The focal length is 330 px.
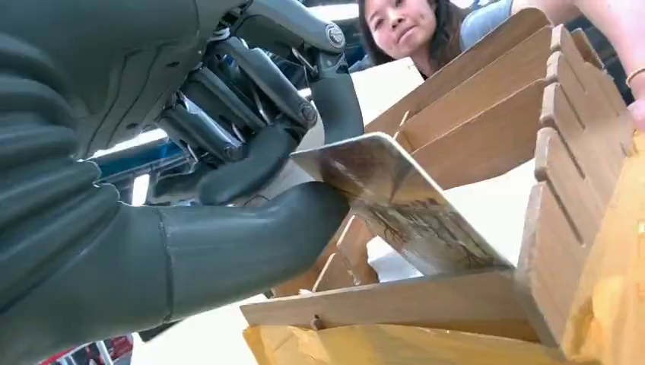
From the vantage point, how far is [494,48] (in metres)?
0.18

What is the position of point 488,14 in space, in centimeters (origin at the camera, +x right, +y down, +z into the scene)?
(26.6, -28.1, 53.4)

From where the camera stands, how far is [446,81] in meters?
0.20

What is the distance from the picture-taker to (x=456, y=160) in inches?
5.56

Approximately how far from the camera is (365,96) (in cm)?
43.6

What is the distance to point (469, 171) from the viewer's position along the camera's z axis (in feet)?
0.46

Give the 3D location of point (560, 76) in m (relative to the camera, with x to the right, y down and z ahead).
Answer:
(0.079, -0.037, 0.109)

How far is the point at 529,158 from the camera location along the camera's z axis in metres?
0.12

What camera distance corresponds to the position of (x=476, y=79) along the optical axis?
168 millimetres

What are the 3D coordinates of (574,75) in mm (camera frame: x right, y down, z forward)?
(89, -39, 117)

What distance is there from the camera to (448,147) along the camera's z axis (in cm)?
14.1

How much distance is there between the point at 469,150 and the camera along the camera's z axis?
0.14m
